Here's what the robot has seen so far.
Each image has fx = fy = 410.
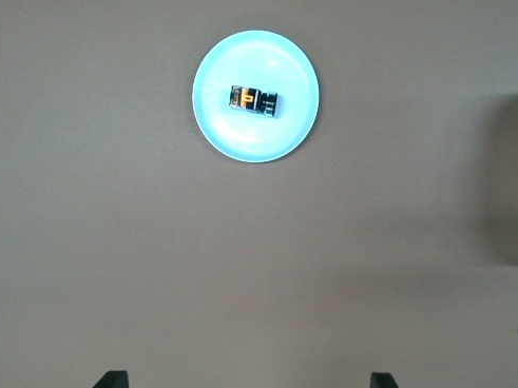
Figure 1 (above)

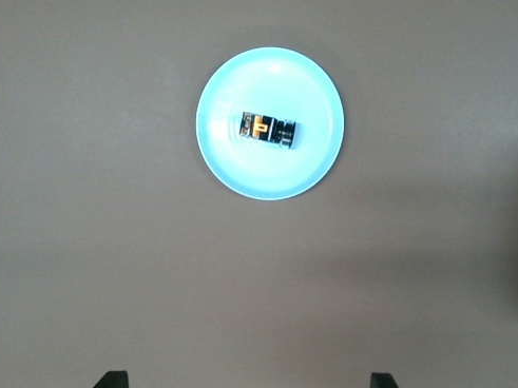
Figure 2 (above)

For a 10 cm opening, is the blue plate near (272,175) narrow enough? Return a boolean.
false

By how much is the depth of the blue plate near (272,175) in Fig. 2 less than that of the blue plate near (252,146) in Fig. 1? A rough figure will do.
8 cm

